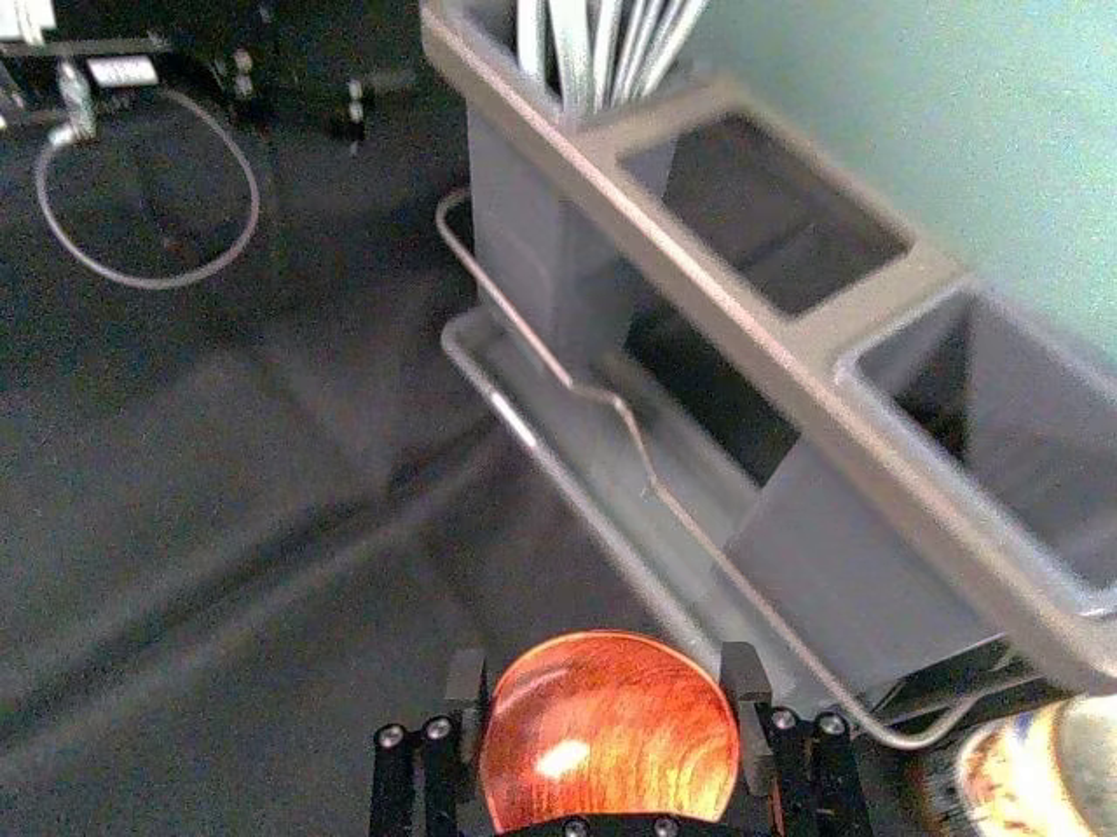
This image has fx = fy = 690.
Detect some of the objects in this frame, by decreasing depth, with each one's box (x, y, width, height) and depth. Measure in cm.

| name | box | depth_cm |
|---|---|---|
| patterned can | [955, 698, 162, 139] | 17.7 |
| gray utensil rack | [422, 0, 695, 748] | 12.4 |

